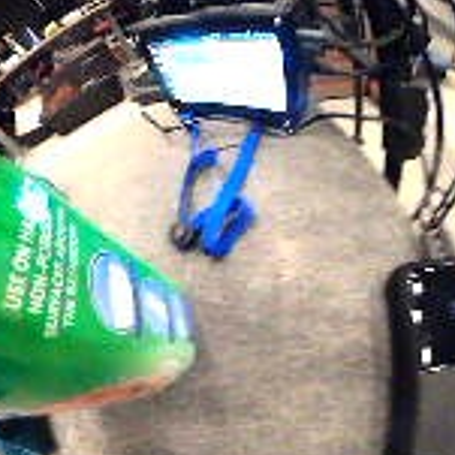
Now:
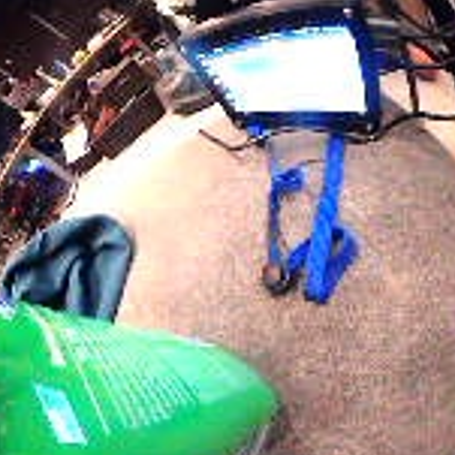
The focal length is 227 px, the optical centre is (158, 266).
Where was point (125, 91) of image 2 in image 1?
[87, 71]
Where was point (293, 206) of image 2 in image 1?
[205, 179]
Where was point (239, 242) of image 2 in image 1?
[155, 208]
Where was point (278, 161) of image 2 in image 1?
[202, 143]
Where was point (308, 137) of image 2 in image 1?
[233, 127]
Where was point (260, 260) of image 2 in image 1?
[170, 222]
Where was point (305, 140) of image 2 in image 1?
[230, 129]
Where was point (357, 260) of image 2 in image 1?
[253, 226]
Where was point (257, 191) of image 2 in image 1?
[178, 166]
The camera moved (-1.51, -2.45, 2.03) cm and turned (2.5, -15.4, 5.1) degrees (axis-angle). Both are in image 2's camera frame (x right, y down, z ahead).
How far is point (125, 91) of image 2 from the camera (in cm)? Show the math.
Same point in image 1: (87, 71)
Lens distortion: too large to triangulate
Depth by eye ~ 128.4 cm
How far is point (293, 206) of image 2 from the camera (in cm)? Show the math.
Same point in image 1: (205, 179)
Lens distortion: too large to triangulate
Depth by eye ~ 13.7 cm
